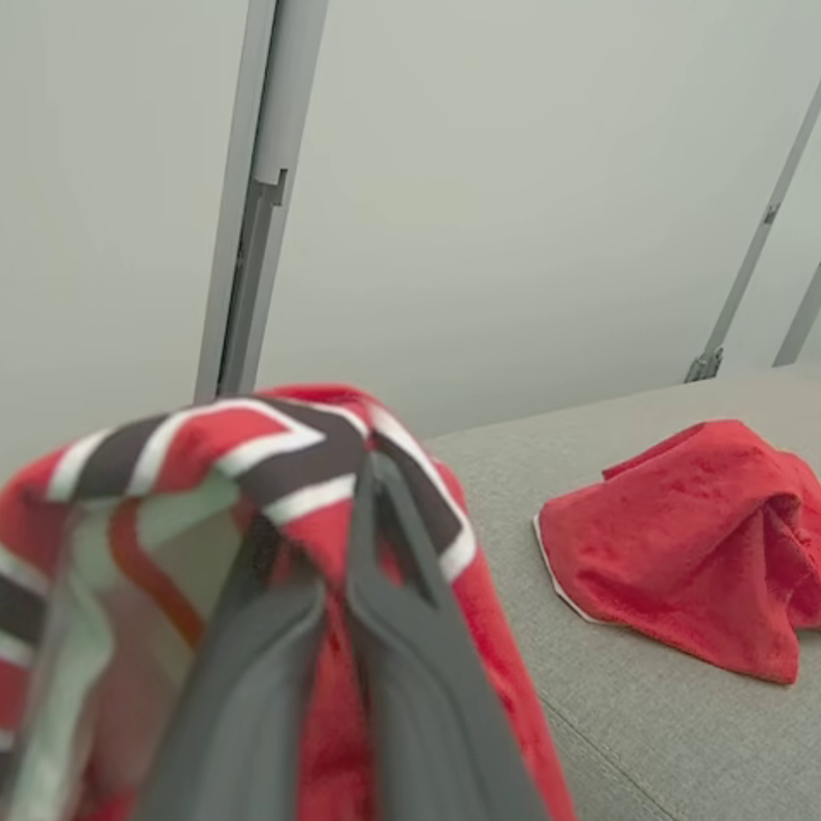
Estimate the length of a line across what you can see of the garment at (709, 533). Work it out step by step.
True span: about 13.8 cm
Endpoints: (670, 437), (769, 680)
Span in the image = sqrt((769 - 670)^2 + (680 - 437)^2) = 262 px
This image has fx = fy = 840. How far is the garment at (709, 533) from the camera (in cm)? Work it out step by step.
Distance = focal length * true span / span in the image = 840 * 13.8 / 262 = 44.2 cm
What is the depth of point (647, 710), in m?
0.427
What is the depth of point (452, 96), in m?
0.825
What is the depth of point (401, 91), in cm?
77.7
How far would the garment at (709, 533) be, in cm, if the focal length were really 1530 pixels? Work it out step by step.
Distance = focal length * true span / span in the image = 1530 * 13.8 / 262 = 80.6 cm
